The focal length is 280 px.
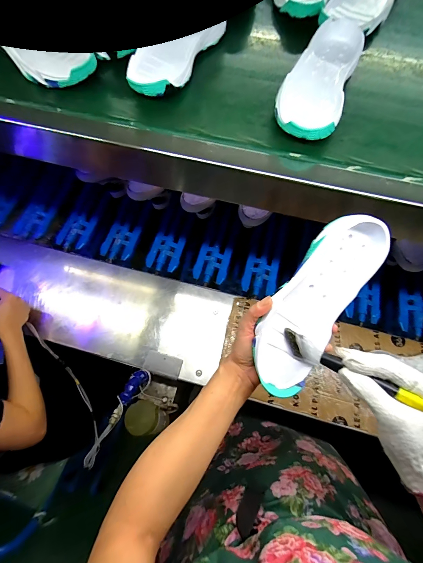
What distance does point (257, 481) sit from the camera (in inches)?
15.13

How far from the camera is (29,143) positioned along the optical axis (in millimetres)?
778

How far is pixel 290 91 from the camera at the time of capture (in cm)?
40.9

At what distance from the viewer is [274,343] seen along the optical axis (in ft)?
1.23

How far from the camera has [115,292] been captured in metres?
0.74

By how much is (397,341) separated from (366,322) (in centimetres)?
8.2

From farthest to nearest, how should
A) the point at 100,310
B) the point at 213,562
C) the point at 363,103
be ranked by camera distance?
the point at 100,310 → the point at 363,103 → the point at 213,562

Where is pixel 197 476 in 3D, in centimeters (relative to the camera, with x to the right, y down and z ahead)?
(-1.7, 23.5, 33.9)

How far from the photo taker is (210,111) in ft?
1.46

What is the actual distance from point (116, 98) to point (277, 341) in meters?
0.47

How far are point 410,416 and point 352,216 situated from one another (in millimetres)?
224

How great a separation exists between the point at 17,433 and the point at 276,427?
1.647 ft

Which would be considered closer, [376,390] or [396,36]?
[376,390]

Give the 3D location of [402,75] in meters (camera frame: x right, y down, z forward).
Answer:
(0.319, -0.345, 0.470)

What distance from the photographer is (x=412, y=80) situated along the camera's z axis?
46.1 cm

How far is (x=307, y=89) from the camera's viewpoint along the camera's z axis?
0.41m

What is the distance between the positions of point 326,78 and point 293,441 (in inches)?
23.62

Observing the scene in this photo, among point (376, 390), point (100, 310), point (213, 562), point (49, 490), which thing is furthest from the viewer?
point (49, 490)

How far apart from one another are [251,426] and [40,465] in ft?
2.14

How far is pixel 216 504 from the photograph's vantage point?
1.298 ft

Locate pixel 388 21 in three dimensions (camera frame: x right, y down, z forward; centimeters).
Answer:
(33.1, -48.8, 52.8)

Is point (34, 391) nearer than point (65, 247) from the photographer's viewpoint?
Yes

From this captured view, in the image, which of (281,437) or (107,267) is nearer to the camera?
(281,437)
